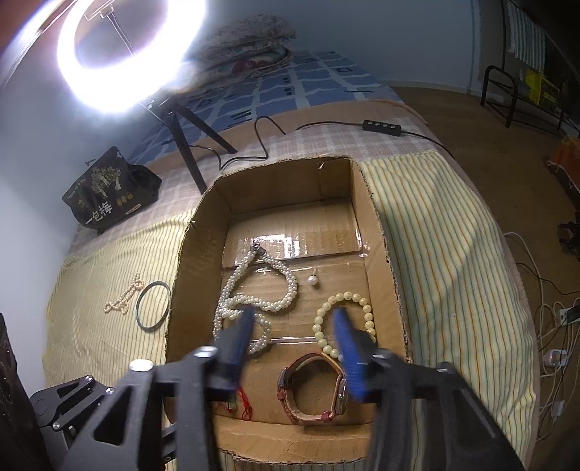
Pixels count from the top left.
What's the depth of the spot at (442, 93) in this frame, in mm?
Its depth is about 1057 millimeters.
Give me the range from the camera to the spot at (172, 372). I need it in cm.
The camera is 6.7 centimeters from the spot at (172, 372).
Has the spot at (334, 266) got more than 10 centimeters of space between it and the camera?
Yes.
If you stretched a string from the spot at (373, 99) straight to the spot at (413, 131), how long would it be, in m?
0.187 meters or so.
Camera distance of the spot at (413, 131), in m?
That's 0.312 meters.
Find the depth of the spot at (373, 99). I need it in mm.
Maybe 419 millimeters.
